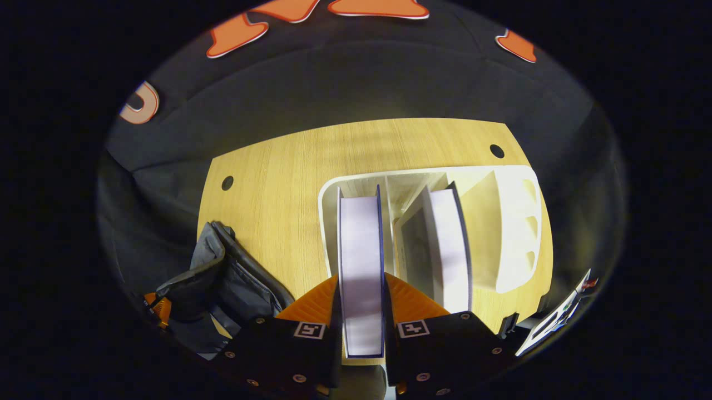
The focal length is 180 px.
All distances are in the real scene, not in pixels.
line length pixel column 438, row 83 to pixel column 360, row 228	0.411 m
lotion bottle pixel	Can't see any lotion bottle
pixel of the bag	column 222, row 278
